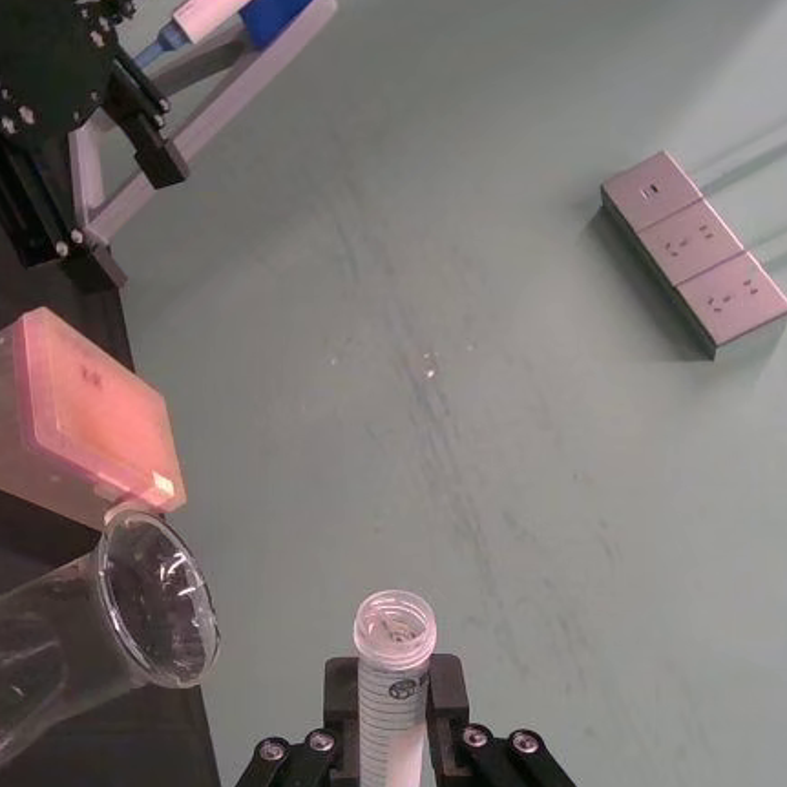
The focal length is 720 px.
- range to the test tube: 5.8 in
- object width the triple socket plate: 3.5 in
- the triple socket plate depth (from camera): 31.4 in
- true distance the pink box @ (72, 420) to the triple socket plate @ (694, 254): 27.8 in
